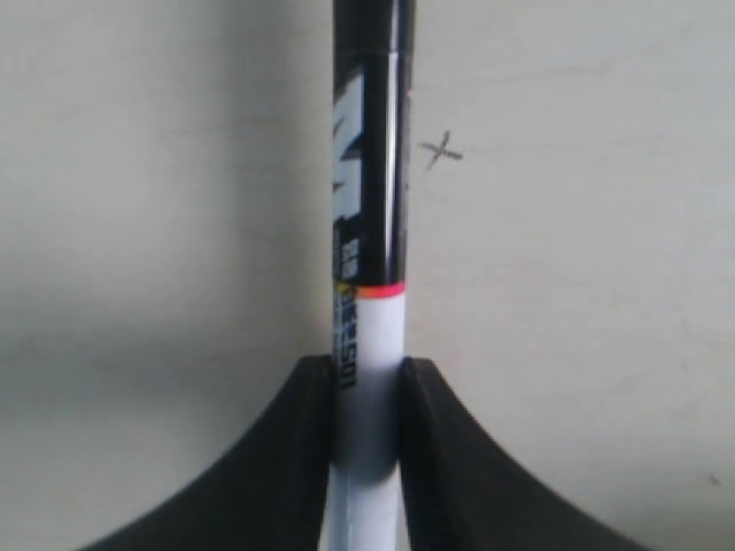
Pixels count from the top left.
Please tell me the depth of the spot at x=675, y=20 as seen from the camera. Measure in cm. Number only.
11.6
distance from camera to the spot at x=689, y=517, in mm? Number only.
141
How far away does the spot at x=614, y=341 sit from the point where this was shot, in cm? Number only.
13.1
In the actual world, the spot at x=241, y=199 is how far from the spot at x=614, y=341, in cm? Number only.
9.2
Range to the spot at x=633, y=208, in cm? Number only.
12.5
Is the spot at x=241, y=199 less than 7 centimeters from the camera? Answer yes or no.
no
